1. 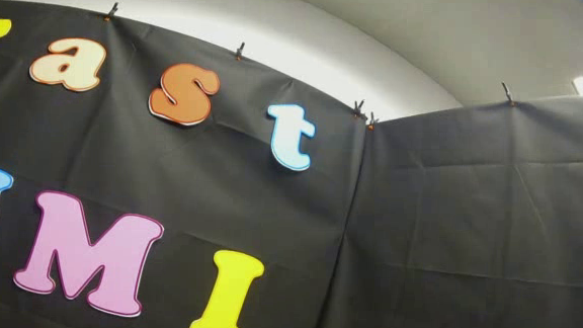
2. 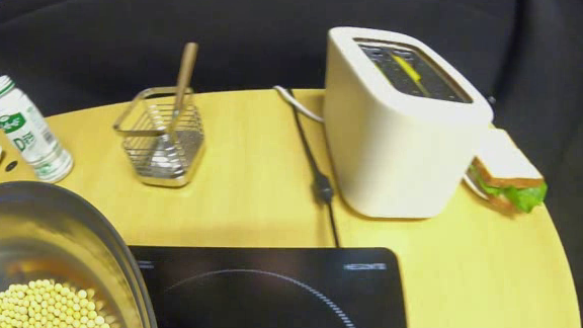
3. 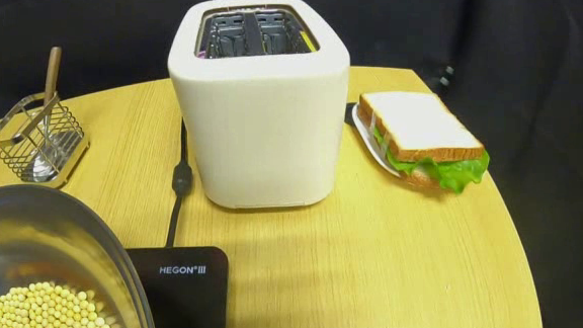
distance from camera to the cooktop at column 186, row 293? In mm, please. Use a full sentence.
The cooktop at column 186, row 293 is at a depth of 193 mm.

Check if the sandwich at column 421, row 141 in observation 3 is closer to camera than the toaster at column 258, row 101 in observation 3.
No.

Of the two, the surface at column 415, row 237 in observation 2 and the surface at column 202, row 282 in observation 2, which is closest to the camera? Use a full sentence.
Between the surface at column 415, row 237 in observation 2 and the surface at column 202, row 282 in observation 2, the one that comes first in depth is the surface at column 202, row 282 in observation 2.

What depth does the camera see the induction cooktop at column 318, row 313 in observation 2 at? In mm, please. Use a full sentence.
The induction cooktop at column 318, row 313 in observation 2 sits 225 mm from the camera.

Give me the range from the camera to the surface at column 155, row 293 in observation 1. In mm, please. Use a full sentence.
The estimated depth of the surface at column 155, row 293 in observation 1 from the camera is 769 mm.

